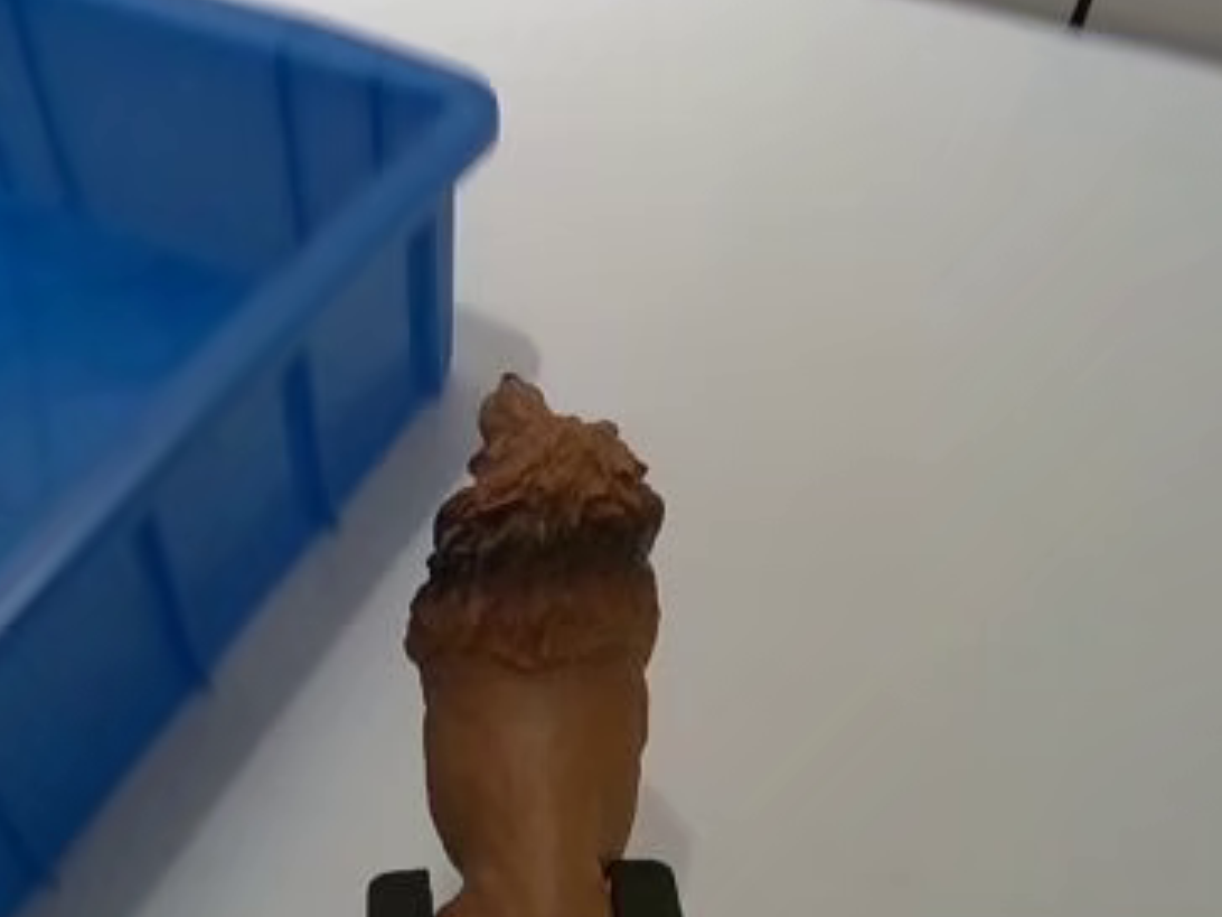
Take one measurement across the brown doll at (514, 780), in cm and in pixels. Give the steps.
Actual span ≈ 2.6 cm
Opposite edges: (428, 772), (635, 792)
Span in pixels = √((635 - 428)² + (792 - 772)²) = 208 px
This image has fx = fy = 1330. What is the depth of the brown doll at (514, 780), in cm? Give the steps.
Depth = focal length · actual span / span in pixels = 1330 · 2.6 / 208 = 16.6 cm
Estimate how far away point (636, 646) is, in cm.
17.2
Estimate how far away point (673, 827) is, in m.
0.240
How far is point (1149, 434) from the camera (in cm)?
30.5
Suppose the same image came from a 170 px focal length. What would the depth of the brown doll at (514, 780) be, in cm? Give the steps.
Depth = focal length · actual span / span in pixels = 170 · 2.6 / 208 = 2.1 cm
